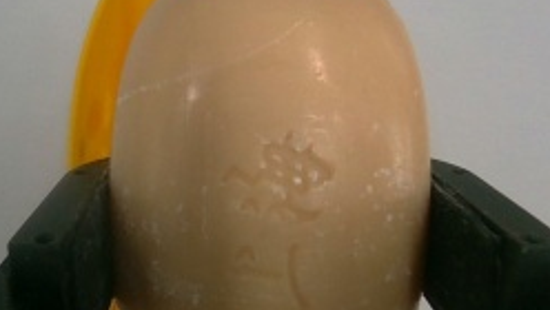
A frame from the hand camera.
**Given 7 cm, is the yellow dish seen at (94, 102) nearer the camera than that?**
No.

